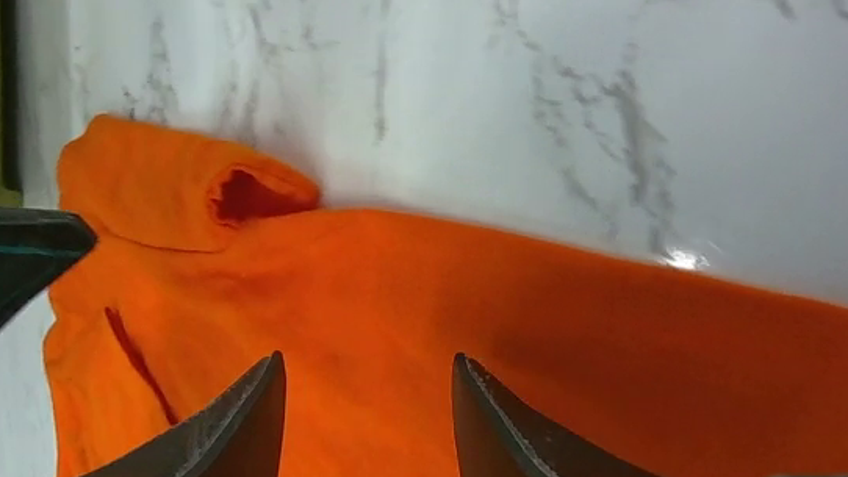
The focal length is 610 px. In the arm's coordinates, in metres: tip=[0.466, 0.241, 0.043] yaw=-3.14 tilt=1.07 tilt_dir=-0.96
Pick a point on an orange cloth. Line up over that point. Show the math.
Orange cloth: pixel (717, 385)
Going straight down, the gripper lands at: (438, 358)
Gap right in the image ≈ 0.070 m
Gap up in the image ≈ 0.004 m
Image right, in the arm's axes = (cos(yaw), sin(yaw)) = (cos(-3.14), sin(-3.14)) = (-1.000, -0.002)
Image up, in the arm's axes = (-sin(yaw), cos(yaw)) = (0.002, -1.000)
Move = gap right * image right + gap up * image up = 0.070 * (-1.000, -0.002) + 0.004 * (0.002, -1.000) = (-0.070, -0.004) m
Target = tip + move = (0.466, 0.241) + (-0.070, -0.004) = (0.396, 0.237) m
Distance to move = sqrt((-0.070)^2 + (-0.004)^2) = 0.070 m
Lined up already (within 0.02 m)? 0.070 >= 0.02, so no
